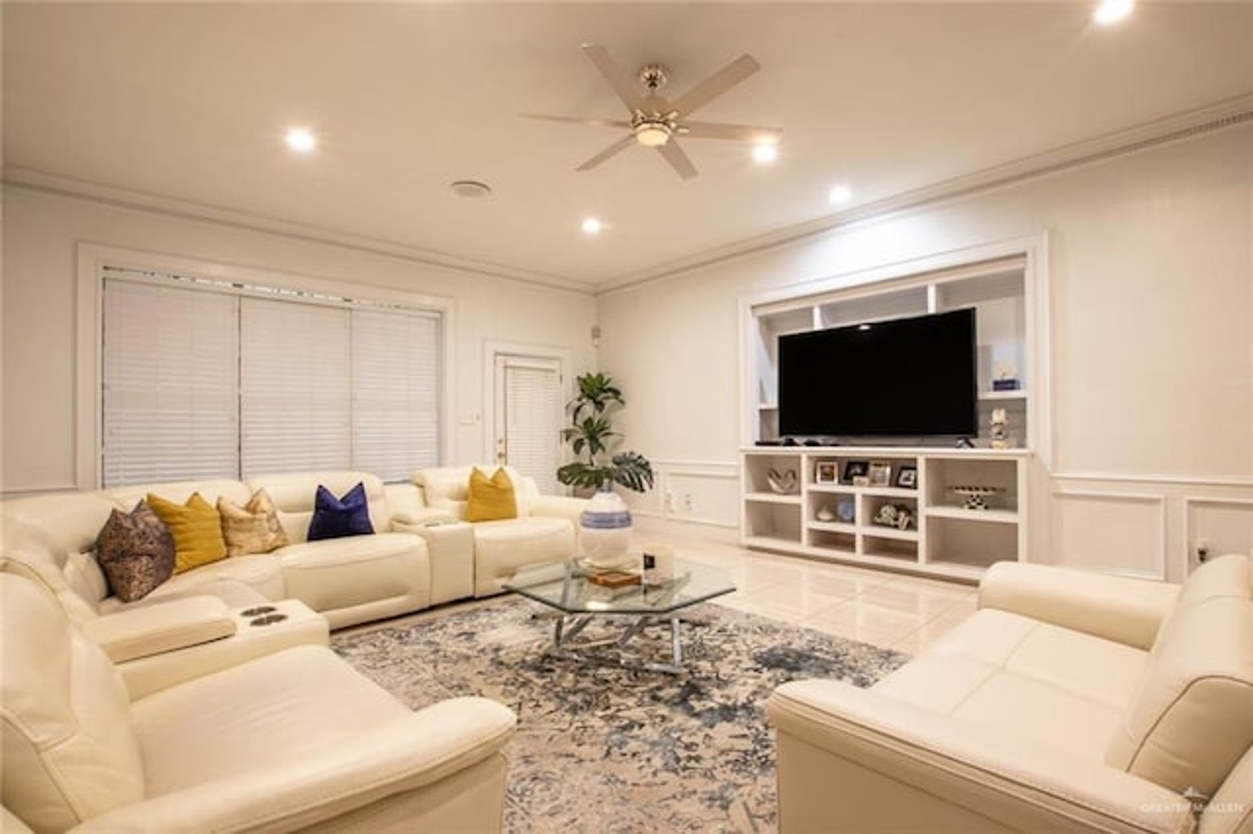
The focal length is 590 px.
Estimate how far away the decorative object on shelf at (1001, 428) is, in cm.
407.4
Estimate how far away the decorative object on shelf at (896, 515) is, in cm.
460.2
